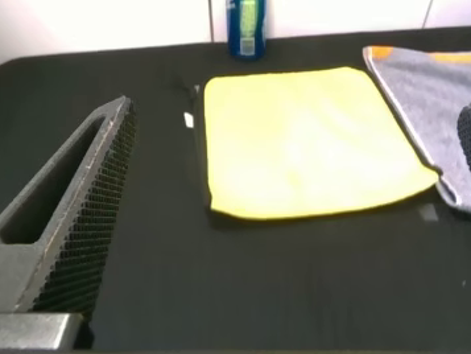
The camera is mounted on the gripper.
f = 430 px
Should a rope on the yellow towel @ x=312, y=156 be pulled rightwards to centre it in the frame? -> no
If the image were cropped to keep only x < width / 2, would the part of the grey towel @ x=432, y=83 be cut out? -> yes
